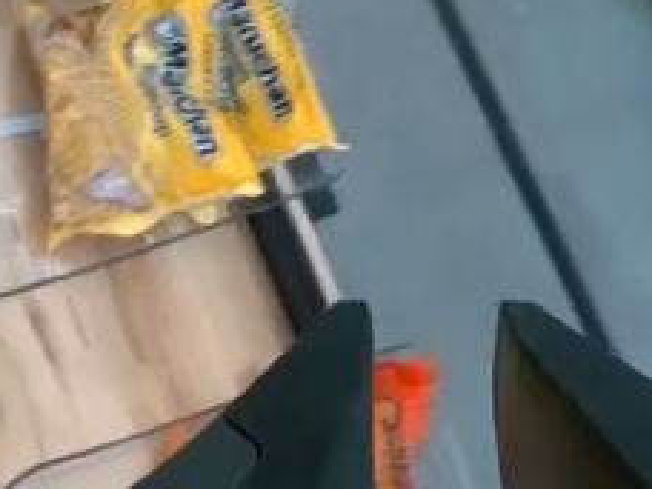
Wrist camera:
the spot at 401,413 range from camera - 0.48 metres
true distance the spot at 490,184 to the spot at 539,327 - 1.88 metres
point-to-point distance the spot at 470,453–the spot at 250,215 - 1.26 metres
